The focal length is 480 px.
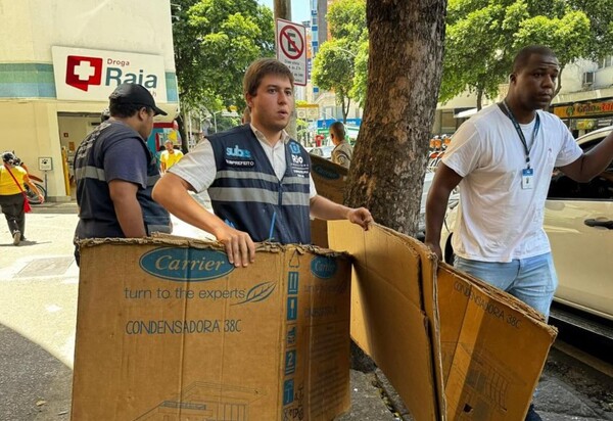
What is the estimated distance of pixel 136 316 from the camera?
1392 mm

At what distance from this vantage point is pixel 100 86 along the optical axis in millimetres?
11727

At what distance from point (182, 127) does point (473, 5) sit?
1415 cm

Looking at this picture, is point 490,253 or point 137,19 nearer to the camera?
point 490,253

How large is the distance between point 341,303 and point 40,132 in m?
12.8

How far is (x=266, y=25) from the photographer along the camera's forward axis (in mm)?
20359

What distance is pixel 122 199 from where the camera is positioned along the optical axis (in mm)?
2270

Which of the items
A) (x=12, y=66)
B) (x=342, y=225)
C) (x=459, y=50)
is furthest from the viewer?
(x=459, y=50)

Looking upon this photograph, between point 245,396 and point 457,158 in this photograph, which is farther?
point 457,158

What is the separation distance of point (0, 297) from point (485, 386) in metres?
5.07

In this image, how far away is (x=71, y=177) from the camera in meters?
14.2

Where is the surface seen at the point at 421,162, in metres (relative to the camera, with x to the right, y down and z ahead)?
(0.71, -0.29, 2.92)

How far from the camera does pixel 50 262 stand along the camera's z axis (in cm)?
649

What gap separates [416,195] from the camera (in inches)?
117

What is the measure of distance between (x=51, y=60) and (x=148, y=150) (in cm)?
1050

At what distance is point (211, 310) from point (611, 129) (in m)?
3.24

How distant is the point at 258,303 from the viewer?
1515 millimetres

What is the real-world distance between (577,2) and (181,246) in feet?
59.9

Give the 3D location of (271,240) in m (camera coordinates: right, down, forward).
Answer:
(-0.14, 0.12, 1.86)

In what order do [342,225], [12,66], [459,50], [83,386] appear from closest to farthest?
[83,386] < [342,225] < [12,66] < [459,50]

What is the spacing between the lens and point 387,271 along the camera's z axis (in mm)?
1622

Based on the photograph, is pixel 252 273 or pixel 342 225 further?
pixel 342 225

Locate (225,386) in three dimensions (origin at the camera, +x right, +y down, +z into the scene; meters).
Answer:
(-0.26, 0.56, 1.51)
